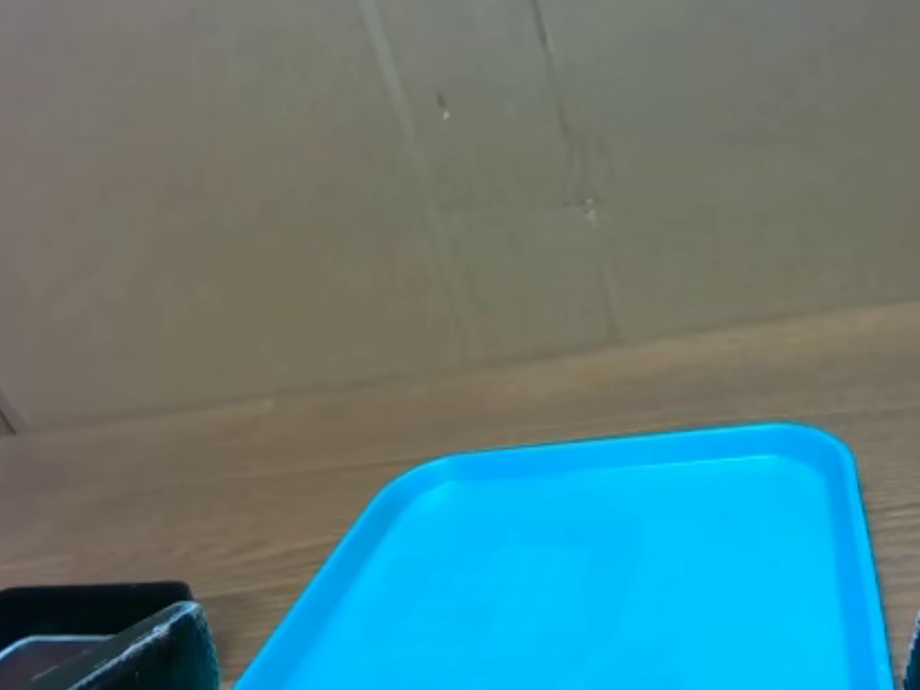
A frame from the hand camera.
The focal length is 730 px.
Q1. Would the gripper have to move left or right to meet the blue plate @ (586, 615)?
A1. Right.

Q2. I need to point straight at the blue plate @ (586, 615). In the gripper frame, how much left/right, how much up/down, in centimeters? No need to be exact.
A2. Right by 1 cm, down by 18 cm.

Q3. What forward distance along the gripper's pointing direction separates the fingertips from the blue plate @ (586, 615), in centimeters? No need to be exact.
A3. 20 cm.

